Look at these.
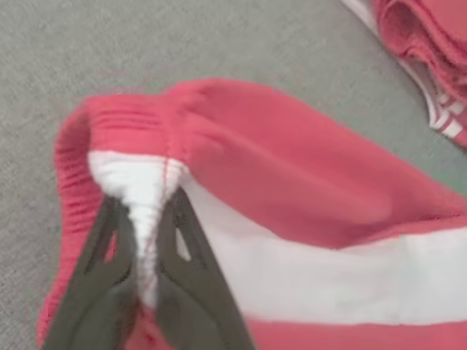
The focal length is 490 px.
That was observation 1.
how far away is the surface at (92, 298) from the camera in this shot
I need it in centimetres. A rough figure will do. around 7 centimetres
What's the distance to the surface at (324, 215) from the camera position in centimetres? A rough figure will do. around 17 centimetres
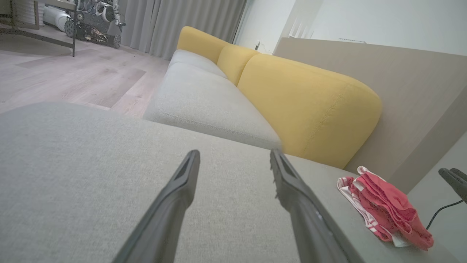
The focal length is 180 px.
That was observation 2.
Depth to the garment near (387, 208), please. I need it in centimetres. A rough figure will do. around 34 centimetres
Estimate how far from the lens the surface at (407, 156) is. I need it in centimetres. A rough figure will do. around 65 centimetres
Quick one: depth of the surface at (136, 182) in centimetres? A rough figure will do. around 25 centimetres
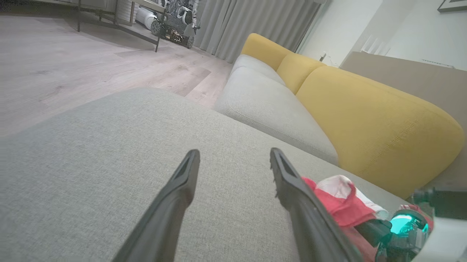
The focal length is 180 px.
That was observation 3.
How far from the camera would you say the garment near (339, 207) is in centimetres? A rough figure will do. around 25 centimetres
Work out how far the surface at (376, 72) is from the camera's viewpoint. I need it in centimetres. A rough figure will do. around 124 centimetres
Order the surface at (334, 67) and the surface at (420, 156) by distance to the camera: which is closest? the surface at (420, 156)
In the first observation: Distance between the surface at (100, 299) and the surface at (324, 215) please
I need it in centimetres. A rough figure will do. around 11 centimetres
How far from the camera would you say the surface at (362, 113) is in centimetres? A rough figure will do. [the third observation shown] around 79 centimetres
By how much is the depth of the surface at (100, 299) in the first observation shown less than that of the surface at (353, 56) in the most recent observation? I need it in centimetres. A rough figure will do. 152 centimetres
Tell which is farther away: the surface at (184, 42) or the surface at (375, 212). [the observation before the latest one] the surface at (184, 42)
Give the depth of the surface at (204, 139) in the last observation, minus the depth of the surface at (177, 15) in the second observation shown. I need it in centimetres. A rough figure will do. -269 centimetres
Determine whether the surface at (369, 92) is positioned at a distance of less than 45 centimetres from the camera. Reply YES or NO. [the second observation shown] NO
